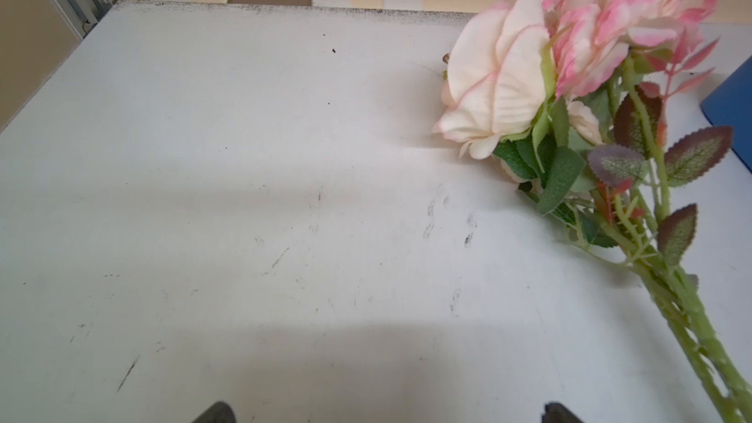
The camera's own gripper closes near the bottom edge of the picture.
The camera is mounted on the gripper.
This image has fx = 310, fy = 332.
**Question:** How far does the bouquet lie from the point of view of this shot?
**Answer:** About 7 in

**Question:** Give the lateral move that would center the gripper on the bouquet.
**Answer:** 4 in to the right

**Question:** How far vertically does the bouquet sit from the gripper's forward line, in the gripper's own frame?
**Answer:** 3 in up

